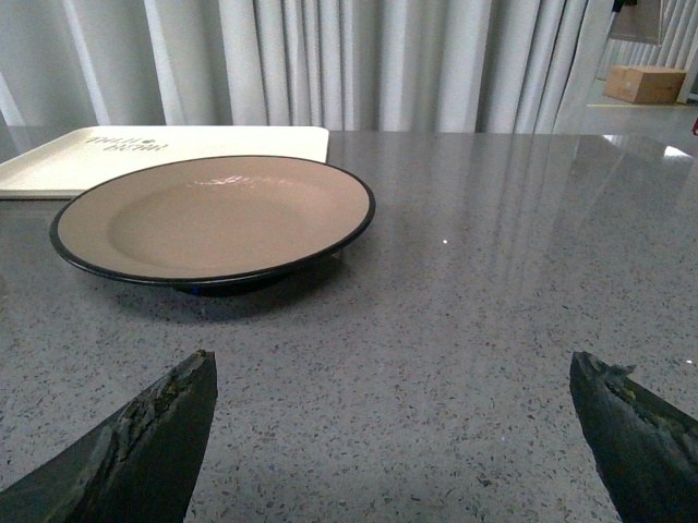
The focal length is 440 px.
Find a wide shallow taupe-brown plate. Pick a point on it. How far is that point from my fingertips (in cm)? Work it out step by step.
Where the fingertips would meet: pixel (383, 364), depth ≈ 10.0 cm
Wide shallow taupe-brown plate: pixel (204, 223), depth ≈ 35.8 cm
Ahead = object depth - fingertip depth = 35.8 - 10.0 = 25.8 cm
Right of the fingertips ≈ -12.7 cm
Down from the fingertips ≈ -5.8 cm
Total distance = √(ahead² + right² + down²) = √(25.8² + (-12.7)² + (-5.8)²) = 29.3 cm
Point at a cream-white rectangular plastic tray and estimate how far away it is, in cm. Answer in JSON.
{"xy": [88, 157], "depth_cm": 56.2}
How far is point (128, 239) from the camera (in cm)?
32.1
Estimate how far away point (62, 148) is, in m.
0.589
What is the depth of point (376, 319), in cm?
27.9
